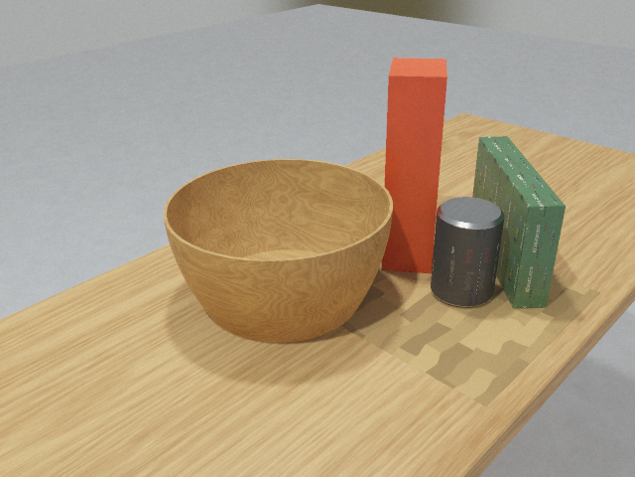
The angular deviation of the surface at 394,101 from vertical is 0°.
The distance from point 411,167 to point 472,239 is 11cm.
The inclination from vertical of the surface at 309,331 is 25°.
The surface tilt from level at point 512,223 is 90°.
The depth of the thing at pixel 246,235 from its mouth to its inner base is 12cm.
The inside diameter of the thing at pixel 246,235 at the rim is 24cm.
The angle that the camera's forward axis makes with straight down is 61°.
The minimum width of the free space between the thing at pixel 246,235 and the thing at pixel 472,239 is 5cm.
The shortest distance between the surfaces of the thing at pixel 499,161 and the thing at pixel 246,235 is 14cm.
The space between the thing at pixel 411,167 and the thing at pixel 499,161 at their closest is 6cm.
